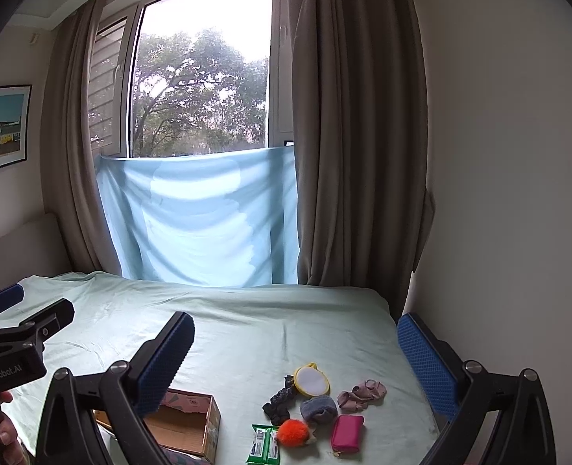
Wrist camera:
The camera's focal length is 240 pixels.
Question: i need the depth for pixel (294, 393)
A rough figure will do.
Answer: 54 centimeters

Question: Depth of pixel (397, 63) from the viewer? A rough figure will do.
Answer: 73 centimeters

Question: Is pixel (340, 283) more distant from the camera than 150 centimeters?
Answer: No

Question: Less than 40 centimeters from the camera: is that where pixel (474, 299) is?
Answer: No

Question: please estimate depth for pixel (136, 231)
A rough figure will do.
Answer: 127 centimeters

